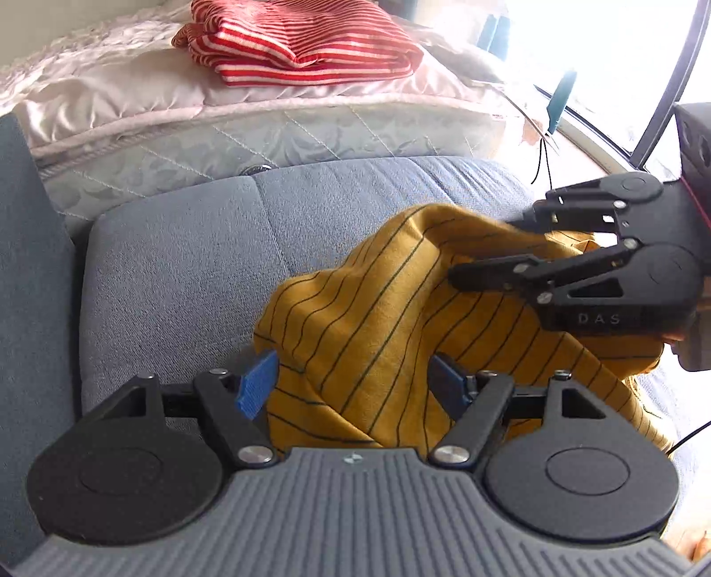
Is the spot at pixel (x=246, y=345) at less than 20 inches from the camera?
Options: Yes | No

Yes

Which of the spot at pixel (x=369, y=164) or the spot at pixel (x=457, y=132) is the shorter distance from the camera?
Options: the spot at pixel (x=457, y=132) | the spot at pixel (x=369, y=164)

the spot at pixel (x=369, y=164)

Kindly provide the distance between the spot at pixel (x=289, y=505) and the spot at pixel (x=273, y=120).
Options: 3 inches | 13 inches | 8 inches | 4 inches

13 inches

